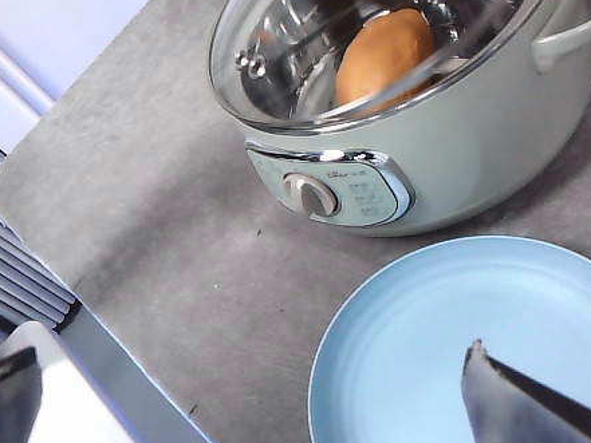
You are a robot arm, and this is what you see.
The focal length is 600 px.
Trimming the picture from its right side, which would disappear sooner: the steamer or the raised lid?
A) the raised lid B) the steamer
B
Pushing it away from the image centre, which direction does the steamer go: left or right?
A) left B) right
B
If the left and right halves of the photo were swapped, would the part of the plate at pixel <405, 383> end up in the right half?
A) no B) yes
A
Reading the photo as a north-up map, which of the steamer or the raised lid would you reach first when walking in from its southern edge?
A) the raised lid B) the steamer
B
